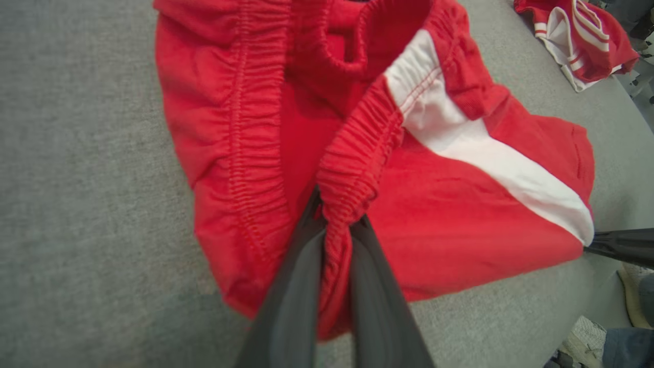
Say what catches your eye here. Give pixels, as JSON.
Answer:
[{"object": "elastic waistband", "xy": [353, 169]}]

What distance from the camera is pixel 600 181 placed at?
0.227m

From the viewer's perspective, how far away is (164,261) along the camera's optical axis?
9.0 centimetres

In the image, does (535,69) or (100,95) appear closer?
(100,95)

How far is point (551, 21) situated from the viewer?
26.7cm

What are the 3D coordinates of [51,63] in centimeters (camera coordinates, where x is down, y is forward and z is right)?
(-4.9, 9.8, -11.7)

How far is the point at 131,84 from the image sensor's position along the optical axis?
107 mm

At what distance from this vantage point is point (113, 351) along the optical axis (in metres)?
0.077

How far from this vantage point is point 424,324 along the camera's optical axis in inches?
4.74

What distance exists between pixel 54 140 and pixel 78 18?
0.066 m

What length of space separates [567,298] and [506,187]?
3.79 inches

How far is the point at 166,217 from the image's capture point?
9.5 centimetres

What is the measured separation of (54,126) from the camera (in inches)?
3.59

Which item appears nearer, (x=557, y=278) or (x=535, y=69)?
(x=557, y=278)

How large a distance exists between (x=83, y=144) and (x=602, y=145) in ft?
1.360

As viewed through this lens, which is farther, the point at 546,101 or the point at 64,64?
the point at 546,101

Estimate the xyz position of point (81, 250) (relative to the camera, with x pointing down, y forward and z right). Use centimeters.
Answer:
(2.5, 8.2, -8.4)
